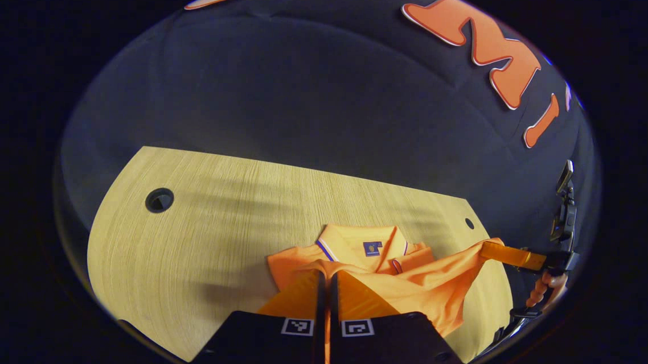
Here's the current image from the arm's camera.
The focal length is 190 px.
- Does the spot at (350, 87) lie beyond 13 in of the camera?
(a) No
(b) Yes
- (a) No
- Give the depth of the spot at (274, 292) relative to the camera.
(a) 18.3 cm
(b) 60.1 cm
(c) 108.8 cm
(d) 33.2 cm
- (a) 18.3 cm
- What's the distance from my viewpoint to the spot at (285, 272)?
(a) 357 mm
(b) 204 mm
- (b) 204 mm
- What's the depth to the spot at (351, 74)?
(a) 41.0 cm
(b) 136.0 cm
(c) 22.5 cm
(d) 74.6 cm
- (c) 22.5 cm
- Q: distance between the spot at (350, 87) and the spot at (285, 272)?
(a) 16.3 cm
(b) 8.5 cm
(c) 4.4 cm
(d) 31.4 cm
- (d) 31.4 cm
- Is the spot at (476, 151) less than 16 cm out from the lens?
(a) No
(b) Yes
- (a) No
